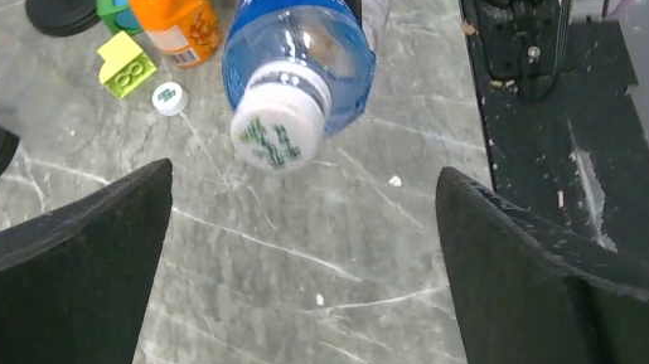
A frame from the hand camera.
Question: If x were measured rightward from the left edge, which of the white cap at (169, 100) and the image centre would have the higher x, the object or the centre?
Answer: the centre

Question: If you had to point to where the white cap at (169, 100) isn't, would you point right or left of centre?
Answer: right

